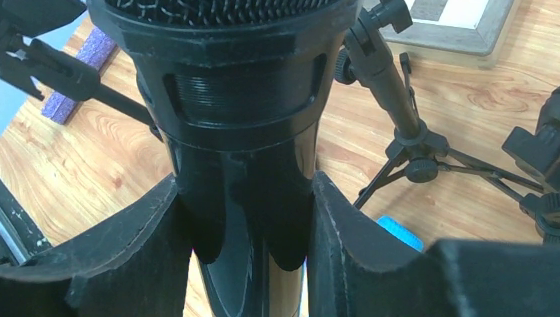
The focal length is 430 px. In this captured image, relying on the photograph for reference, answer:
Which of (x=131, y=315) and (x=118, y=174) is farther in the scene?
(x=118, y=174)

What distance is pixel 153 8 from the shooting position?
7.1cm

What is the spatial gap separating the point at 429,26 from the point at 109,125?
1.427ft

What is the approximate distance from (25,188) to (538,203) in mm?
650

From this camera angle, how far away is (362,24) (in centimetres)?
20.2

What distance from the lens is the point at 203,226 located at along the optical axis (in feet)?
0.39

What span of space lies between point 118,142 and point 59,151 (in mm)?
126

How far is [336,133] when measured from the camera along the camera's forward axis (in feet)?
1.37

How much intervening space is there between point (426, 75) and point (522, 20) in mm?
91

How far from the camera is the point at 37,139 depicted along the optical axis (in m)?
0.67

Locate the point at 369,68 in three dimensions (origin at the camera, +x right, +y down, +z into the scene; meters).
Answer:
(0.046, -0.047, 0.223)

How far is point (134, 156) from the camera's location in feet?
1.78

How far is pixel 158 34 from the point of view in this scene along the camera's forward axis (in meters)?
0.07

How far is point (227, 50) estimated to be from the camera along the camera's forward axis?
0.07m

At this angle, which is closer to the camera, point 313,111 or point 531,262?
point 531,262

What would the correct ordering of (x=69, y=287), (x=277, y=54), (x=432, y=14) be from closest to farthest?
1. (x=69, y=287)
2. (x=277, y=54)
3. (x=432, y=14)

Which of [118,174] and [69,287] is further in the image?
[118,174]

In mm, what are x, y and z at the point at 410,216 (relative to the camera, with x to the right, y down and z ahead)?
(106, 46, 357)

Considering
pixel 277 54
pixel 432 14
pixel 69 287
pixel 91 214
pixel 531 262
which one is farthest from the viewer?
pixel 91 214

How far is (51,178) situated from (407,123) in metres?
0.53

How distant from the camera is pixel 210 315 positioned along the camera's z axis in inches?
16.03

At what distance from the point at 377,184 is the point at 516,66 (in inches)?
6.25

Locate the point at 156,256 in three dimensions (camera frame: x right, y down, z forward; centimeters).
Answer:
(-2.8, 2.2, 9.7)
